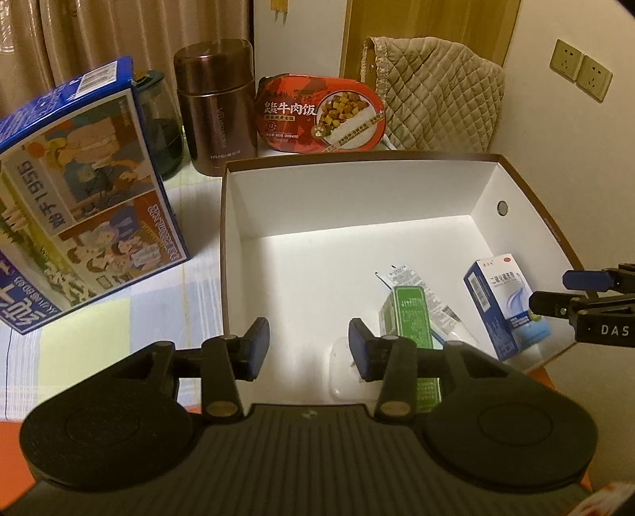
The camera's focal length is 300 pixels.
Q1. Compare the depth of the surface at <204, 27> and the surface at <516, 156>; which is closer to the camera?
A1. the surface at <516, 156>

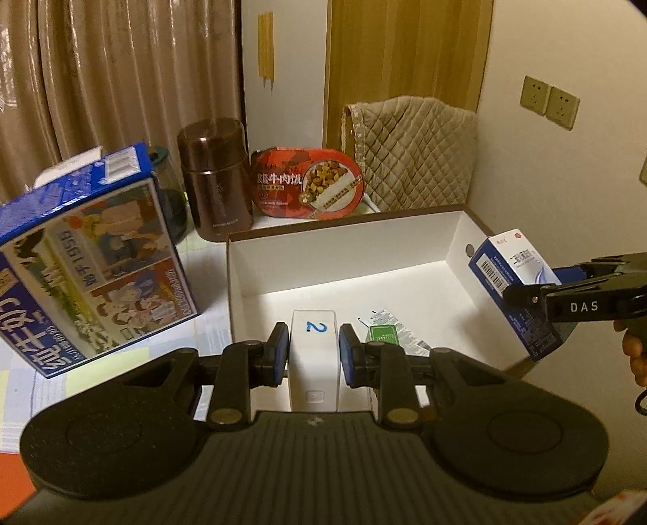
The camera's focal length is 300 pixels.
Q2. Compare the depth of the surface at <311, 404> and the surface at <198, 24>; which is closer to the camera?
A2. the surface at <311, 404>

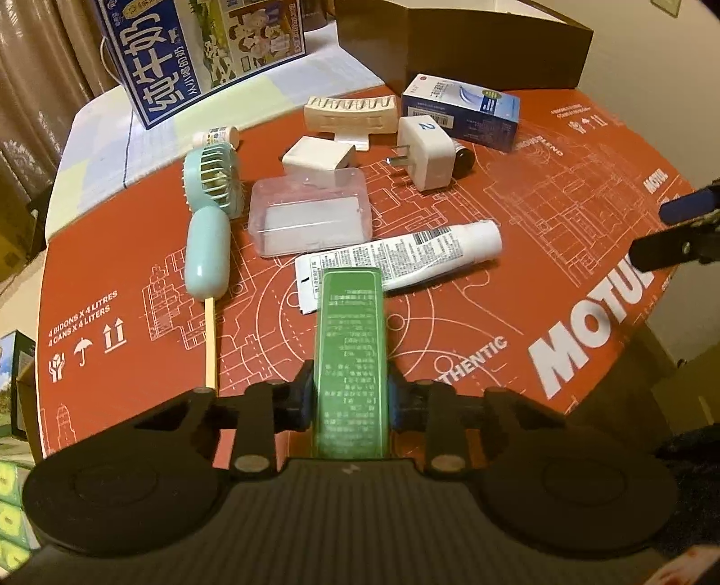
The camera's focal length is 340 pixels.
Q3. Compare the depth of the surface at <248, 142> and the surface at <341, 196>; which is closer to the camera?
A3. the surface at <341, 196>

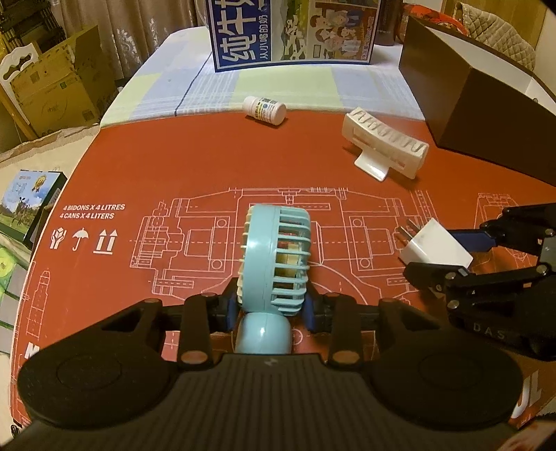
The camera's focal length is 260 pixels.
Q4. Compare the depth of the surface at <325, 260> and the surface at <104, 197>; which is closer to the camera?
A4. the surface at <325, 260>

